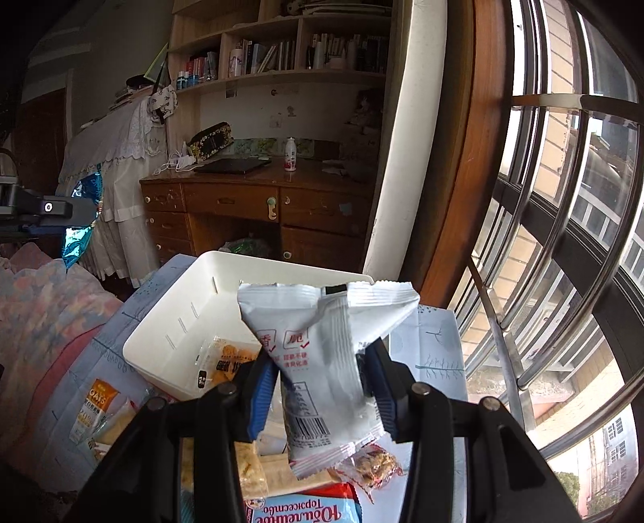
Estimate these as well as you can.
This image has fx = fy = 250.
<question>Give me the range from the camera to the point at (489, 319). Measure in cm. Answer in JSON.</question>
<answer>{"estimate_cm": 36.1}</answer>
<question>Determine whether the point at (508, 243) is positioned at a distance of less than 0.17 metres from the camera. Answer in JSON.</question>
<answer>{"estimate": false}</answer>
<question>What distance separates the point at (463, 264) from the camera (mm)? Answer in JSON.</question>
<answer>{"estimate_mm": 529}</answer>
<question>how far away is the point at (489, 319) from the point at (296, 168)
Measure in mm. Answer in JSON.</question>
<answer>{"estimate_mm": 920}</answer>
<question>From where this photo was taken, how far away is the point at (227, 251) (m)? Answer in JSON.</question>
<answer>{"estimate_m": 1.305}</answer>
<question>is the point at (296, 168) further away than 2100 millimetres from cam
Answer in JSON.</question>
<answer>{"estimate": false}</answer>
